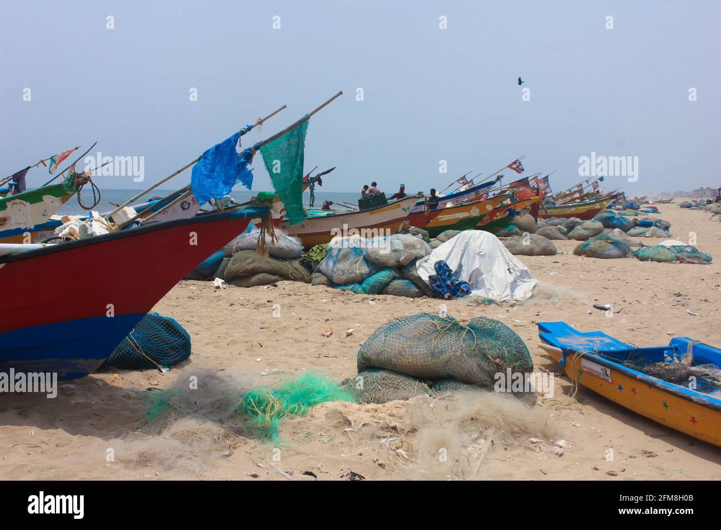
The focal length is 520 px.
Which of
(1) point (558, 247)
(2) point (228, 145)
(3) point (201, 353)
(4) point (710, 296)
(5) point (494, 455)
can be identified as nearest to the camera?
(5) point (494, 455)

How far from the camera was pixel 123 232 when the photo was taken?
157 inches

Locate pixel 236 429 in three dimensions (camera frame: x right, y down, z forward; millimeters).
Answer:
(-938, 1249, 3916)

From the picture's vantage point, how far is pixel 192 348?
5.95 meters

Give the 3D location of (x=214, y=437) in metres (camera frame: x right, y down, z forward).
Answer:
(-1.03, 1.22, 3.65)

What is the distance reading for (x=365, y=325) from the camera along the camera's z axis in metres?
6.91

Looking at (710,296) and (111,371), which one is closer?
(111,371)

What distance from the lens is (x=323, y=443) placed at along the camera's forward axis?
148 inches

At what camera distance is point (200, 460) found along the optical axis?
337 cm

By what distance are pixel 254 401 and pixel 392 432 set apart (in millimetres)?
1141

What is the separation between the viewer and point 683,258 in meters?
12.4

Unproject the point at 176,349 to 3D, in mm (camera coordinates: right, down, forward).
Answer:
(-1908, 875, 5355)

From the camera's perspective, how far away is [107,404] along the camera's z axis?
4.25 m

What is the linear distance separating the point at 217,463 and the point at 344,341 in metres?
2.98

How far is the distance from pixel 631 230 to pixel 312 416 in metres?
18.2

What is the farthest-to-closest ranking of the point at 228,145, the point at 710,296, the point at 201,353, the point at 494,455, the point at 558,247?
the point at 558,247 > the point at 710,296 > the point at 201,353 > the point at 228,145 > the point at 494,455

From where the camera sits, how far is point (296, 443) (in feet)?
12.3

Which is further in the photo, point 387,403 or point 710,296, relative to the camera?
point 710,296

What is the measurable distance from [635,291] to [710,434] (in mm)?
5872

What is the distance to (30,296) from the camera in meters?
4.13

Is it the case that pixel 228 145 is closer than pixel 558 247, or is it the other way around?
pixel 228 145

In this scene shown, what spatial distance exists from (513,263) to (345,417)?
565cm
